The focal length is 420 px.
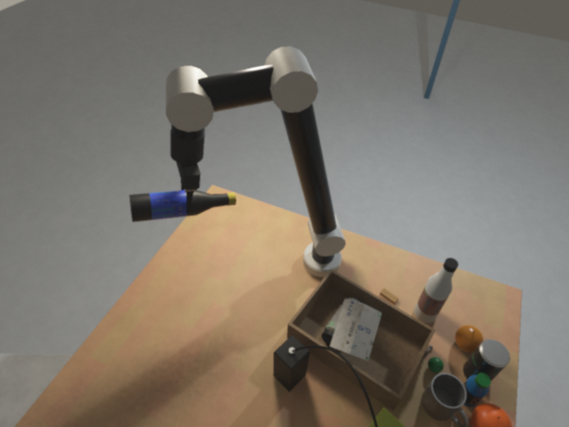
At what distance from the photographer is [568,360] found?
1.950 metres

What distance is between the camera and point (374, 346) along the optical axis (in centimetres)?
106.8

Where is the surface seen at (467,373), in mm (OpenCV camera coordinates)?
(438, 382, 1005)

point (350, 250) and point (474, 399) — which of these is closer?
point (474, 399)

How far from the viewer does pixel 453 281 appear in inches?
47.55

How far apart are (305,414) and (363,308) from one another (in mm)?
270

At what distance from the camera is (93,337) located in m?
1.070

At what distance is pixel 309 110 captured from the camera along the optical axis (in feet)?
2.648

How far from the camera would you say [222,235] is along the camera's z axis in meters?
1.301

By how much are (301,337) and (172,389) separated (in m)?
0.322

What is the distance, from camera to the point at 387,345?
3.511 ft

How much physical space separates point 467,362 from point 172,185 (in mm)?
2078

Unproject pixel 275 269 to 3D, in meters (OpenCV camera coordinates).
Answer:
(-0.026, 0.162, 1.220)

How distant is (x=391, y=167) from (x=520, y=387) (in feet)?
4.906

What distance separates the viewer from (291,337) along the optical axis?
3.083 ft

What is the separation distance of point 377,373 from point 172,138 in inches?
28.40

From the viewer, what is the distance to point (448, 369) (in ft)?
3.392

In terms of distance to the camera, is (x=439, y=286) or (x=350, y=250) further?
(x=350, y=250)

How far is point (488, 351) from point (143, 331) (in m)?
0.829

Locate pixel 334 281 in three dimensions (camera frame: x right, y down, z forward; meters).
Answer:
(0.137, 0.185, 1.149)
